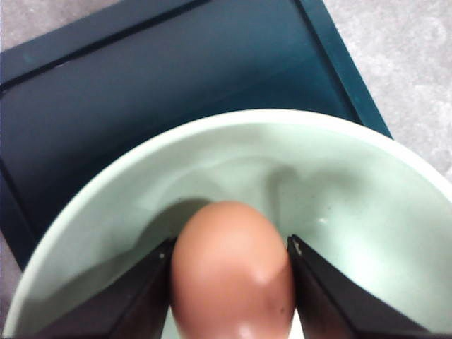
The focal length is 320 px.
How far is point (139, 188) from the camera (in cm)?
9.9
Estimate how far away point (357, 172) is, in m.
0.106
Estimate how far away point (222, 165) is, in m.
0.123
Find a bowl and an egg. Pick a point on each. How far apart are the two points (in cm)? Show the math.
Bowl: pixel (335, 183), depth ≈ 11.9 cm
Egg: pixel (233, 289), depth ≈ 9.6 cm
Offset across the image ≈ 4.8 cm
Depth offset = 11.9 - 9.6 = 2.3 cm
Total distance = √(offset across the image² + depth offset²) = √(4.8² + 2.3²) = 5.3 cm
